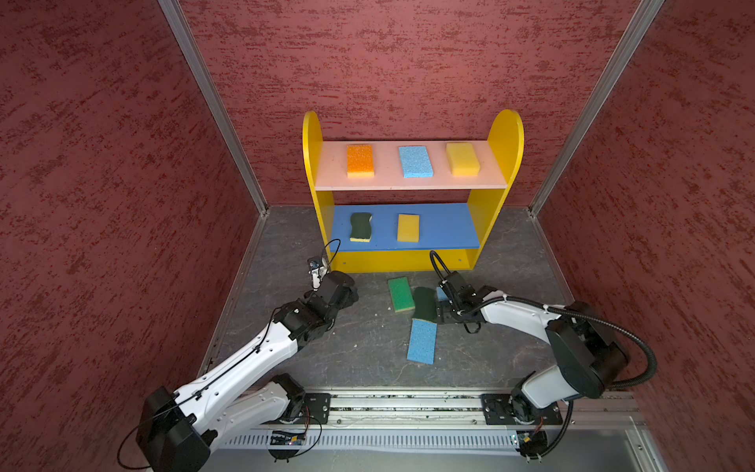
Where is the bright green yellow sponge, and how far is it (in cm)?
(403, 298), 95.0 cm
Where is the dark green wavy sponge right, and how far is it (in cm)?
(424, 297), 95.8 cm
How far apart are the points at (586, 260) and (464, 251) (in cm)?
39.6
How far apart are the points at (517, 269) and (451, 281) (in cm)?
43.4
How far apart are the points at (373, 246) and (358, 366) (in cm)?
36.4
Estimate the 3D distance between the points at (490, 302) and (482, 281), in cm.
41.1
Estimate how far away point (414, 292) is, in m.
0.972
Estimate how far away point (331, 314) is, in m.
0.590
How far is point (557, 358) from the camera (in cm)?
48.3
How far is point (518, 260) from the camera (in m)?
1.076
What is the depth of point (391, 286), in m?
0.980
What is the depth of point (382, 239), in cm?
93.5
